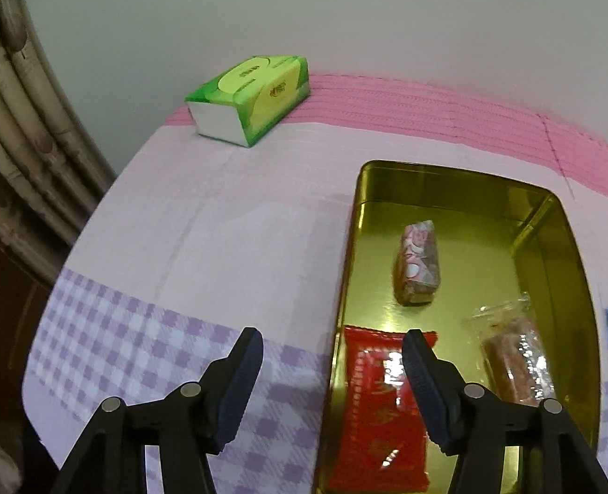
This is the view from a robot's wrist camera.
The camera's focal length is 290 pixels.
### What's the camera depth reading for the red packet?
Looks like 0.140 m.

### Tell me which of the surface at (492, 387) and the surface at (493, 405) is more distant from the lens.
Probably the surface at (492, 387).

